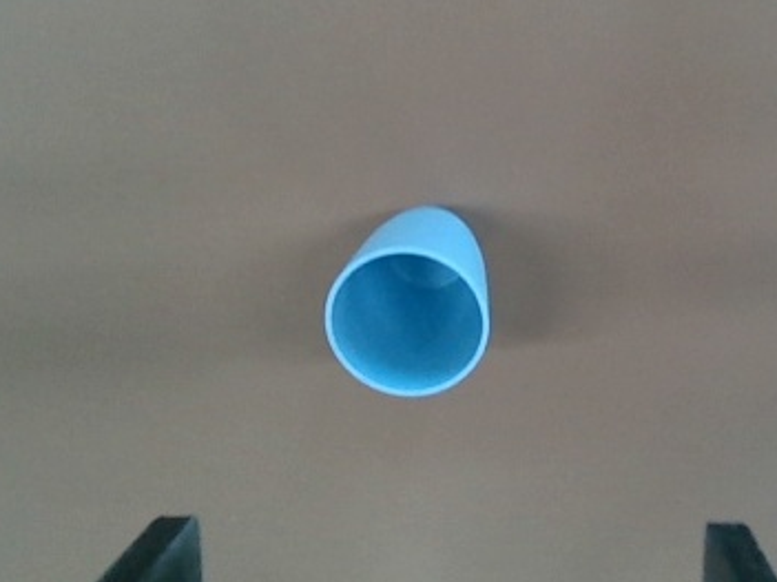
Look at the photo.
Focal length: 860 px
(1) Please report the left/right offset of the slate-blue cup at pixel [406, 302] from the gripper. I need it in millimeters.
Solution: Left 49 millimeters.
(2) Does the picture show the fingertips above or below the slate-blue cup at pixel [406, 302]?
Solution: Below.
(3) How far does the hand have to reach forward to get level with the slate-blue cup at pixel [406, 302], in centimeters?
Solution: About 32.7 centimeters.
